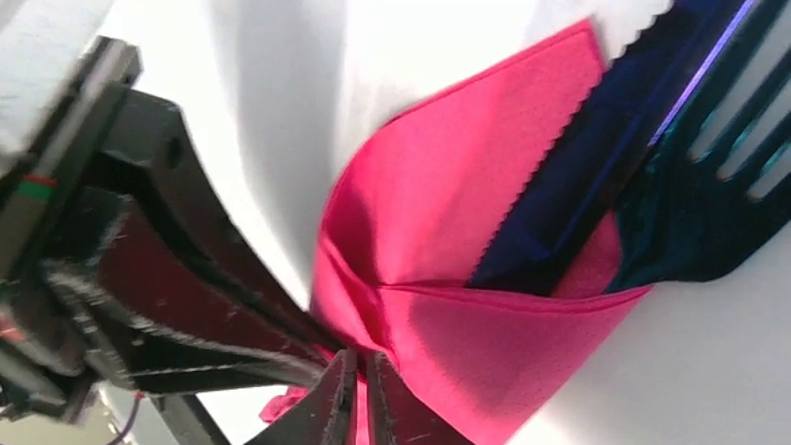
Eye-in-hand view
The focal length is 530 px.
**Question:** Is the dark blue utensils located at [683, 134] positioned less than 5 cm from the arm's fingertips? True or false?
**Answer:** False

